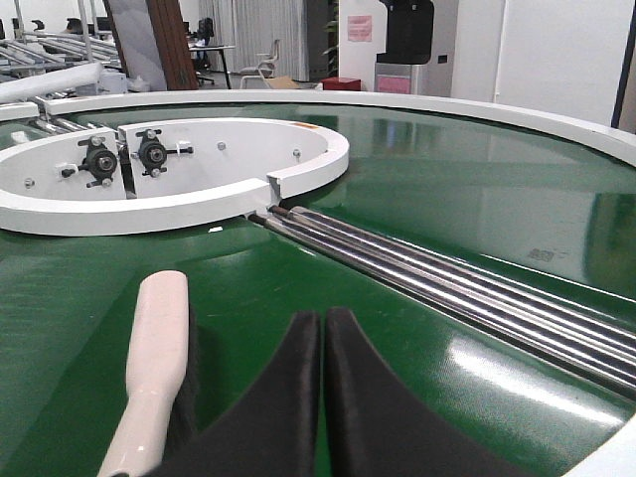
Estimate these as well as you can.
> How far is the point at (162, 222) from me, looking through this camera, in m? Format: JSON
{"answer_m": 0.619}
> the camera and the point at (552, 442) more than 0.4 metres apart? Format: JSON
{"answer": false}
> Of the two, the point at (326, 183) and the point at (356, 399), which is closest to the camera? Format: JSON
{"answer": "point at (356, 399)"}
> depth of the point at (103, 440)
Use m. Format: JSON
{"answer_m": 0.319}
